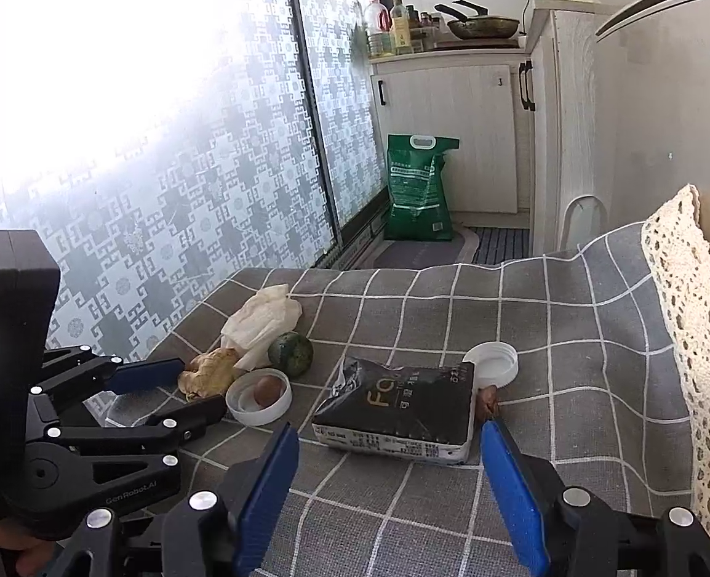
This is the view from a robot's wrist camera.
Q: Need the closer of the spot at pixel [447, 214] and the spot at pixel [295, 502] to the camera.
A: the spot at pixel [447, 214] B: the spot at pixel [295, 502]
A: B: the spot at pixel [295, 502]
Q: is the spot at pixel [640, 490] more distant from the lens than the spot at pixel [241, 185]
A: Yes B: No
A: B: No
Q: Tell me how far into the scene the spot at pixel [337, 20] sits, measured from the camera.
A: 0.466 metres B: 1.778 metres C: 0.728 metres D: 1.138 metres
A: D: 1.138 metres
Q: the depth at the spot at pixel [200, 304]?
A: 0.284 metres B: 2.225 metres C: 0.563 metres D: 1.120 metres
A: A: 0.284 metres
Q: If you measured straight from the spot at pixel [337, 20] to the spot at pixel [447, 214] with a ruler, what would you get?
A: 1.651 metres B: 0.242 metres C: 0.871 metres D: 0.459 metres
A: C: 0.871 metres
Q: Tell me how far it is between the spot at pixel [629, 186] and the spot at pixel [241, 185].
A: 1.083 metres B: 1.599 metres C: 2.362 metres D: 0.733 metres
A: D: 0.733 metres
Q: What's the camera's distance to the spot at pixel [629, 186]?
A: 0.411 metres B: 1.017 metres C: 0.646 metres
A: A: 0.411 metres
